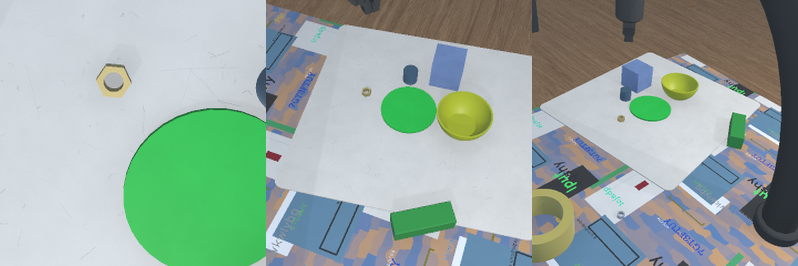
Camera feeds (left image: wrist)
[INFO] depth at the coaster at x=212, y=191: 315 mm
[INFO] range to the spot at x=171, y=103: 304 mm
[INFO] sensor-to-spot at x=120, y=8 distance: 289 mm
[INFO] the nut at x=108, y=89 distance from viewpoint: 295 mm
[INFO] the spot at x=153, y=43 observed depth: 294 mm
